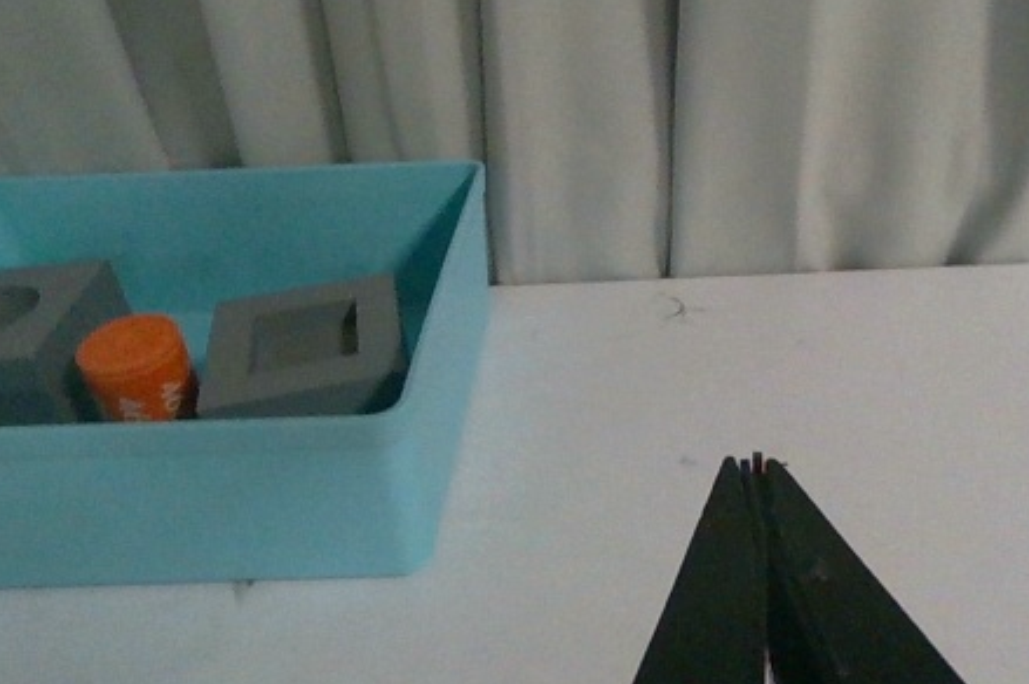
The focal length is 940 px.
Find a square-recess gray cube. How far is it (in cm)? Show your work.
Pixel: (317, 350)
Edge pixels: (208, 367), (400, 339)
Size in pixels = √((400 − 208)² + (367 − 339)²) = 194 px
True size ≈ 9.0 cm
Depth = focal length × true size ÷ size in pixels = 940 × 9.0 ÷ 194 = 43.6 cm
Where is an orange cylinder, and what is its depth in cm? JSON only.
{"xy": [134, 361], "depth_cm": 44.2}
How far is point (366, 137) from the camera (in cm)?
56.0
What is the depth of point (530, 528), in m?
0.458
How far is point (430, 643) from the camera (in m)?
0.404
